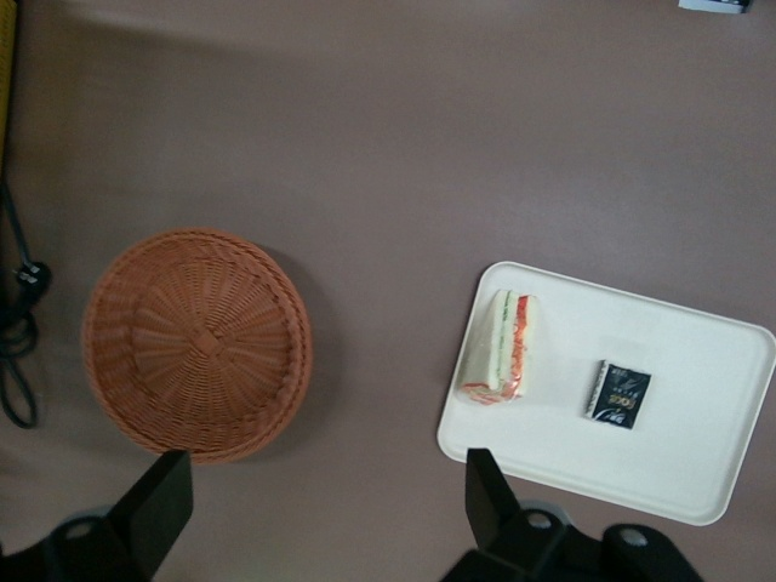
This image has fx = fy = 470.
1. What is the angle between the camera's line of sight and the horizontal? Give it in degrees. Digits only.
84
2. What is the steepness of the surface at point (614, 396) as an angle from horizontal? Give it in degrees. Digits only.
5
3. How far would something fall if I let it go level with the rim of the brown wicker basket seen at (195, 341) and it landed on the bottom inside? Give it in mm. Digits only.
45
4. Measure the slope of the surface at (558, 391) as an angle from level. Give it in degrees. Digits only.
0
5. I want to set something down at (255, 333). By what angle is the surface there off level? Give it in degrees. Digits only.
1
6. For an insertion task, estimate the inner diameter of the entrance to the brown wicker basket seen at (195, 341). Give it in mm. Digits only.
276
